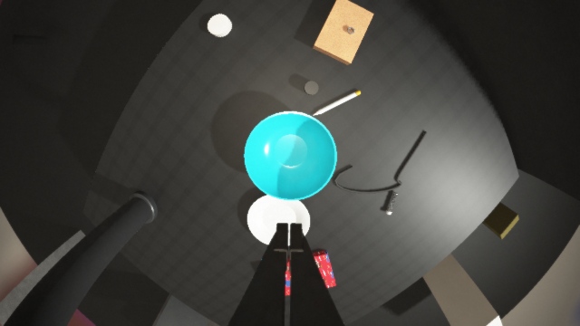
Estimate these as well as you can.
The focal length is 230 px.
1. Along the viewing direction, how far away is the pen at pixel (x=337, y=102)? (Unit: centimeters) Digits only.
42.4
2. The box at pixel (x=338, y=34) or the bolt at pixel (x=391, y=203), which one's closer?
box
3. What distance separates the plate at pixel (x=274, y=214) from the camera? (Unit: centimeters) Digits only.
50.3
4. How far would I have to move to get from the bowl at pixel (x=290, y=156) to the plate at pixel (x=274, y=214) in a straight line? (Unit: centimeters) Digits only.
14.1
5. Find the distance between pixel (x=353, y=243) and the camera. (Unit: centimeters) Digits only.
53.0
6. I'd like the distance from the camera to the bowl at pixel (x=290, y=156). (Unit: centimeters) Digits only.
46.3
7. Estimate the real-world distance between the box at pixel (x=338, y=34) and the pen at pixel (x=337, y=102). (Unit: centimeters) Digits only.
13.3
